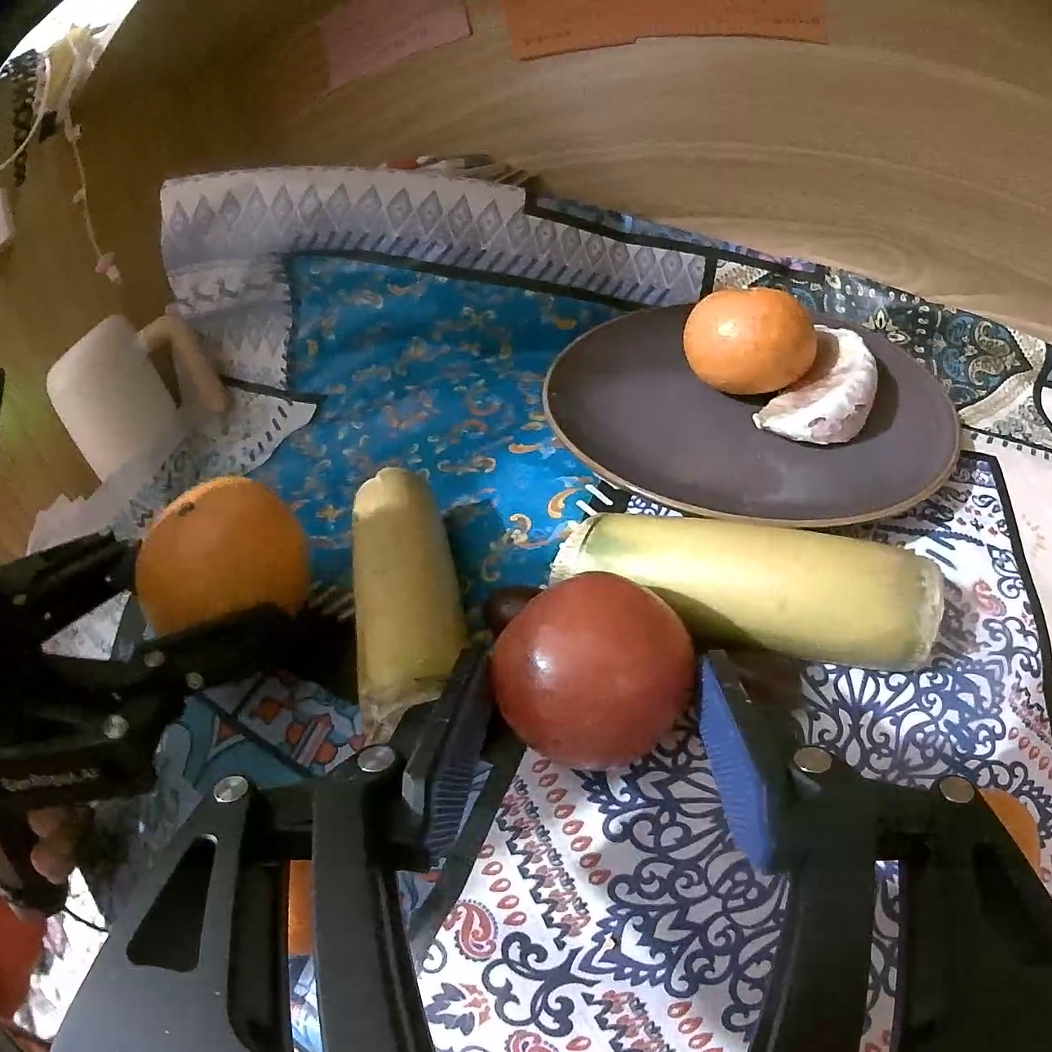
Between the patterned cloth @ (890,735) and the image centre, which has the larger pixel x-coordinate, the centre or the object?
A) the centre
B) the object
B)

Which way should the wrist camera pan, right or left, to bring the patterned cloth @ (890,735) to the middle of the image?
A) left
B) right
B)

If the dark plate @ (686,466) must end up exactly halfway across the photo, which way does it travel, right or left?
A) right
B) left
B)

